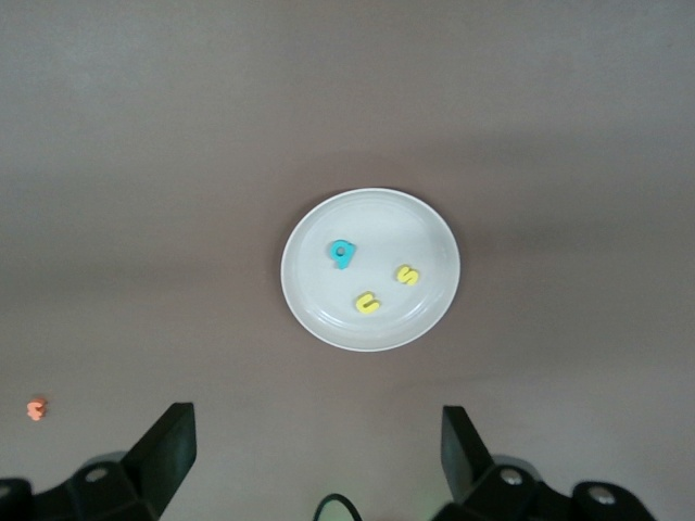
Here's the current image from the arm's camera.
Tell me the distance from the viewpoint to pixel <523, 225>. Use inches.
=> 18.7
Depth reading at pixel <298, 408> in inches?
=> 22.3
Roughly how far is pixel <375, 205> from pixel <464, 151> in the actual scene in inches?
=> 4.3
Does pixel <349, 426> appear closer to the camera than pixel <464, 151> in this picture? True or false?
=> false
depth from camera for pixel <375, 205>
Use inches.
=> 17.9
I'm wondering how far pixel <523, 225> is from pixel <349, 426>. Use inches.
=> 13.8
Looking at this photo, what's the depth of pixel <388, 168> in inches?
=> 17.5
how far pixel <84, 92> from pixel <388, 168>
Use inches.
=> 12.3
